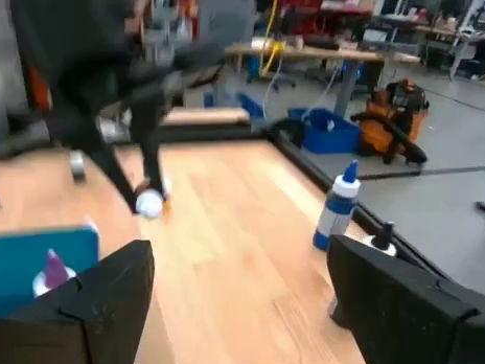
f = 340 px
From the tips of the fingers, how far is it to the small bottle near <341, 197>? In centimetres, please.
31.2cm
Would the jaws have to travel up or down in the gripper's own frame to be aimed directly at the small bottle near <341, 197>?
down
